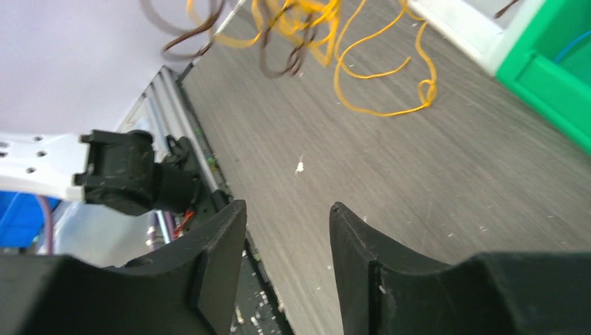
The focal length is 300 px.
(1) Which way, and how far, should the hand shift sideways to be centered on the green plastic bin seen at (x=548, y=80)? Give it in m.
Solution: Probably 0.167 m right.
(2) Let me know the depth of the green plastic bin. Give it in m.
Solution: Close to 0.190 m.
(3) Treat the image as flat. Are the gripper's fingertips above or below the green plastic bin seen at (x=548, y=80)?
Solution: The gripper's fingertips appear below the green plastic bin seen at (x=548, y=80) in the image.
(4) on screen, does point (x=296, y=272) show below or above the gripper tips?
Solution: Point (x=296, y=272) appears below the gripper tips in the photo.
